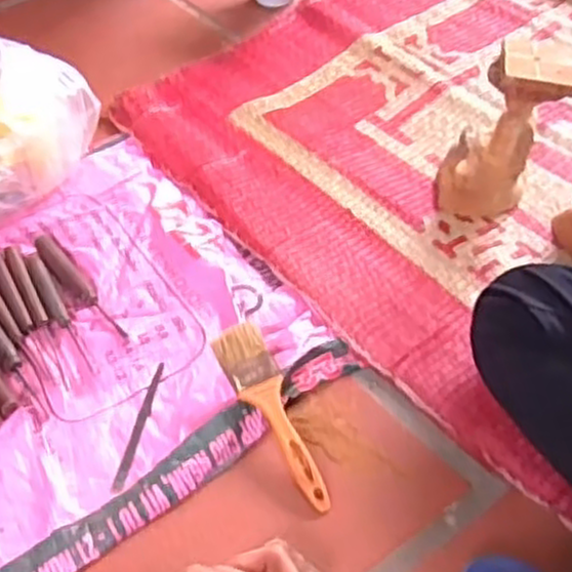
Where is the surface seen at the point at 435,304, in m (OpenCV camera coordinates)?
(0.145, 0.019, 0.826)

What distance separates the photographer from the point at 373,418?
2.438 ft

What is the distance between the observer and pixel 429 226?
0.89m

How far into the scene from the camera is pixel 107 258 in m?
0.85

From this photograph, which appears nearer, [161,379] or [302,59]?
[161,379]

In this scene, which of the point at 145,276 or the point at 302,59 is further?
the point at 302,59

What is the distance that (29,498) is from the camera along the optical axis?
0.68 m

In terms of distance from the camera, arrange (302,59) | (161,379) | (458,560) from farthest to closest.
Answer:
(302,59) → (161,379) → (458,560)

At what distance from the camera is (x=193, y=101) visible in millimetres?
1046

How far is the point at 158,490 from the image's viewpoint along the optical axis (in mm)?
672

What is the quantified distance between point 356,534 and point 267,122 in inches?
21.35

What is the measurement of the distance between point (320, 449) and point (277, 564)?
311mm

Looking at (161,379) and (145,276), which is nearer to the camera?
(161,379)

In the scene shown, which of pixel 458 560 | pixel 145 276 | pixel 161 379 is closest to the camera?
pixel 458 560

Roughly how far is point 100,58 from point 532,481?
797 mm

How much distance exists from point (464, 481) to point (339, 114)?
515 millimetres

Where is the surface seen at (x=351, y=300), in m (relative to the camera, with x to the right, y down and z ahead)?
(0.063, 0.015, 0.825)

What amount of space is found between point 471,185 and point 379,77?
0.886 ft

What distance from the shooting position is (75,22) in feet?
3.88

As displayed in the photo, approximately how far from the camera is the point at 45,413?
727 mm

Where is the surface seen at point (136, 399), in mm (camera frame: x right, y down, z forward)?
(-143, 108, 742)

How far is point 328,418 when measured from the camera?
740mm

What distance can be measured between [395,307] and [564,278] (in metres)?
0.18
